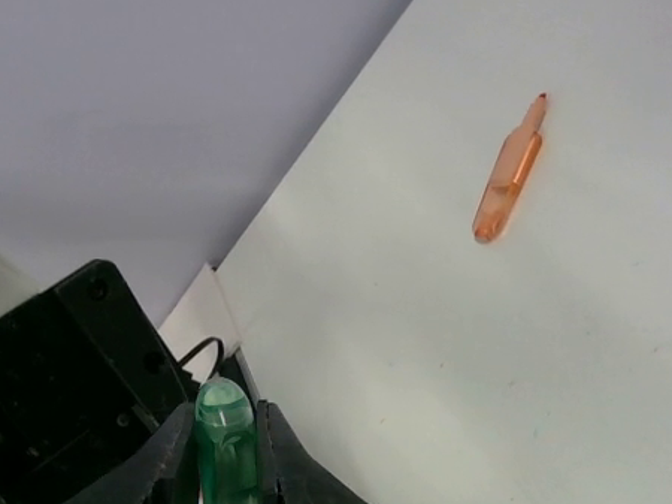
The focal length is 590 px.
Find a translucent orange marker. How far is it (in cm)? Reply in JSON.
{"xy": [521, 147], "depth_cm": 41.8}
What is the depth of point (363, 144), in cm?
59.9
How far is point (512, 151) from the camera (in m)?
0.423
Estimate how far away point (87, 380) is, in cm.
21.0
